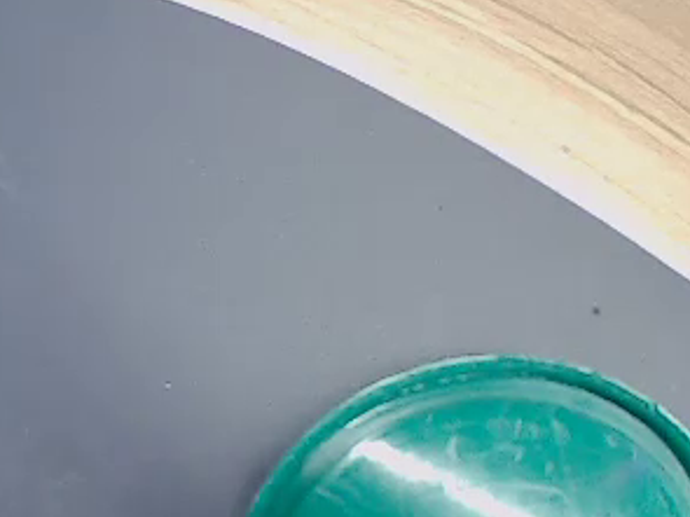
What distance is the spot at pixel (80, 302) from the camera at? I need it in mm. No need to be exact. roughly 108 millimeters
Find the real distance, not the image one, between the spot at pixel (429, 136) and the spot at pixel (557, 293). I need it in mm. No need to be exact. roughly 35 millimeters
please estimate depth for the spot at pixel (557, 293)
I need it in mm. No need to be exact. roughly 105 millimeters
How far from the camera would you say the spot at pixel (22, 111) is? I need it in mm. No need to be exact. roughly 122 millimeters
